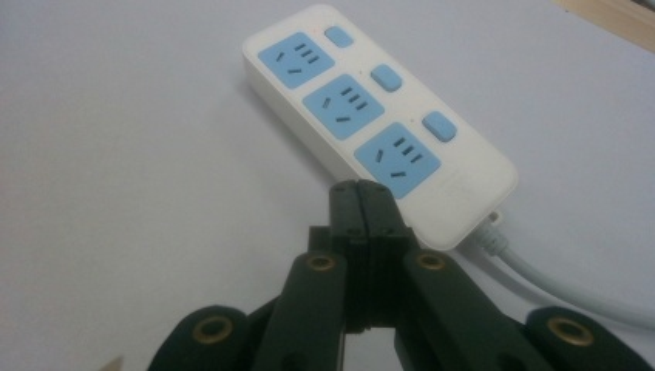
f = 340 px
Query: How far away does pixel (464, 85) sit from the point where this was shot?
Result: 23.6 centimetres
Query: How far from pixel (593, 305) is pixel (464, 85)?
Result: 15.2 centimetres
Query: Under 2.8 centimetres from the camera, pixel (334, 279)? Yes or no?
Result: no
